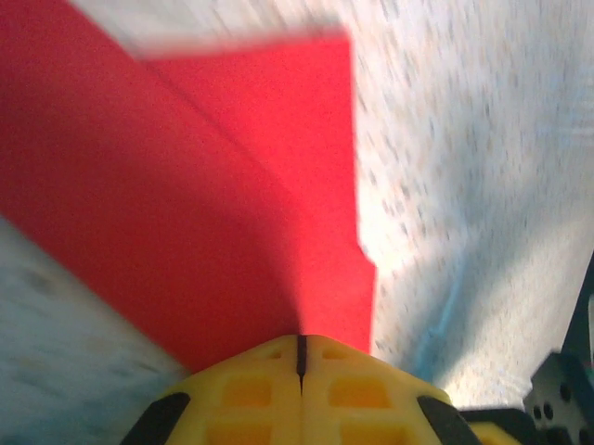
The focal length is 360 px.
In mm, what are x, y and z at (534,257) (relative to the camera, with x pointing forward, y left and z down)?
(261, -173, 26)

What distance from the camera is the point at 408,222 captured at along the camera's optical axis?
0.395 ft

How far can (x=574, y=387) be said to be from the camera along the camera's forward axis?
13.2 cm

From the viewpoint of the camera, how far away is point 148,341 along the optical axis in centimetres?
6.6

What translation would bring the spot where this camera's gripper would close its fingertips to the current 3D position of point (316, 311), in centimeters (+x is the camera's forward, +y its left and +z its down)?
(0.2, -0.4, -1.1)

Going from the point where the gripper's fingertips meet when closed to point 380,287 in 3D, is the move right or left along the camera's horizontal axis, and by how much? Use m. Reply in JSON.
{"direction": "right", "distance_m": 0.026}

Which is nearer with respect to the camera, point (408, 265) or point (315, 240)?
point (315, 240)

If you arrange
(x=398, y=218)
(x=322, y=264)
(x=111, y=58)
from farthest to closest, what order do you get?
(x=398, y=218) > (x=322, y=264) > (x=111, y=58)

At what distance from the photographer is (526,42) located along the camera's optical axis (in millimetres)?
151

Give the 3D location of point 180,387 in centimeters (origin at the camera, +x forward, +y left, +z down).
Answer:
(6.6, 2.1, 3.0)

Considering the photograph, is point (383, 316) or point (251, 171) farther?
point (383, 316)

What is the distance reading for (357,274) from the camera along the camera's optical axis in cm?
10.5

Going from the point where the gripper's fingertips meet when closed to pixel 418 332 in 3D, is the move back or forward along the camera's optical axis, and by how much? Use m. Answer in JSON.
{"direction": "forward", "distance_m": 0.056}

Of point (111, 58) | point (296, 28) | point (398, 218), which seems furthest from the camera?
point (398, 218)

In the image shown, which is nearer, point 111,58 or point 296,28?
point 111,58

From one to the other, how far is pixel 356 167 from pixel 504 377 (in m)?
0.295

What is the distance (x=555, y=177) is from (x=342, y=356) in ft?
0.798

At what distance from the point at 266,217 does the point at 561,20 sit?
0.191m

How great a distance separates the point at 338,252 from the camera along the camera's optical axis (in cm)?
9.6

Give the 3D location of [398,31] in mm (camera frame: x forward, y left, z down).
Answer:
(92, -26, -49)

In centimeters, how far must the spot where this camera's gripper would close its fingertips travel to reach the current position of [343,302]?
1.9

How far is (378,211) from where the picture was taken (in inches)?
4.18

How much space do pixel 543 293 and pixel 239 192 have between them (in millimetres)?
352

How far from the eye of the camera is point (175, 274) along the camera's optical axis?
64 mm

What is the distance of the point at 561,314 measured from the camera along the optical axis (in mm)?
443

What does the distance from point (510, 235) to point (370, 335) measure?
13.4 cm
